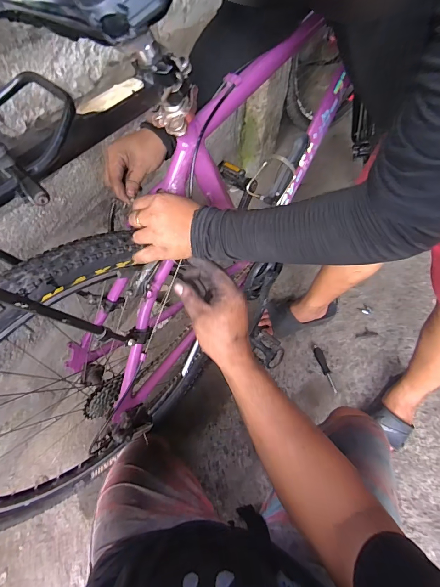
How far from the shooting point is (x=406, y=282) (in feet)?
3.821

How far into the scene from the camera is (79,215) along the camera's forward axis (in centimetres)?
69.3

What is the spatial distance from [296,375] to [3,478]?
82.5cm

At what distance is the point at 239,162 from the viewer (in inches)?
54.26

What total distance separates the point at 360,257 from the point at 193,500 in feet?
1.806

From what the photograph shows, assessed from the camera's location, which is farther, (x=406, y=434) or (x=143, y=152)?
(x=406, y=434)

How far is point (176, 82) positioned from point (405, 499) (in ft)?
3.352

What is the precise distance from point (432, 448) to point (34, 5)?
113.8cm

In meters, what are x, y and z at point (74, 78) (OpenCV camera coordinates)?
(-0.246, -0.363, 0.550)

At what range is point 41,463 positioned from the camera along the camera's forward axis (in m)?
0.874

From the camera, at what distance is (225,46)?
0.458m

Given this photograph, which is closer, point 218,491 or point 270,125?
point 218,491

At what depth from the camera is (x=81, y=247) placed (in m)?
0.423

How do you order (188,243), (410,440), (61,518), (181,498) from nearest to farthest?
(188,243) → (181,498) → (61,518) → (410,440)

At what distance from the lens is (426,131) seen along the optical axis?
9.29 inches

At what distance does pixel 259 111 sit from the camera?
116.7cm

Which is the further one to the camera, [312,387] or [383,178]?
[312,387]

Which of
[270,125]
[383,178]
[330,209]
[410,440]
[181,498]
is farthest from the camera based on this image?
[270,125]

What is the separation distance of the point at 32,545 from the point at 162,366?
1.898 feet

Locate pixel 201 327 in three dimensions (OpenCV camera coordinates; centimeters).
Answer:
(-2.3, 4.3, 41.8)

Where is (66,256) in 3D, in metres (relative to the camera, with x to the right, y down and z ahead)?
(-0.192, -0.046, 0.409)

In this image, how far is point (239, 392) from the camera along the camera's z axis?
419mm

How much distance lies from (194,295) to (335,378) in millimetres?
696
